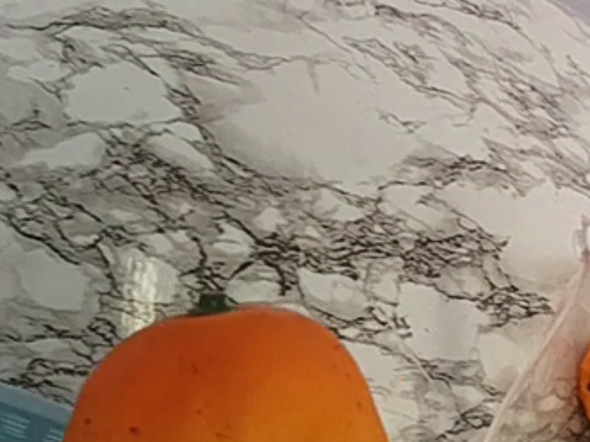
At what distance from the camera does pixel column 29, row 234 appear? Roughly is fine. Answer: 242 mm.
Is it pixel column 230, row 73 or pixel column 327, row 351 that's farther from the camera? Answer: I think pixel column 230, row 73.
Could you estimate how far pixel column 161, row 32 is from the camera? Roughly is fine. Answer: It's roughly 315 mm from the lens.
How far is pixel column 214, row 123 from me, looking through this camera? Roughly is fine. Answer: 306 mm, roughly.
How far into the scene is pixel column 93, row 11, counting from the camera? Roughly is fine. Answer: Around 302 mm.
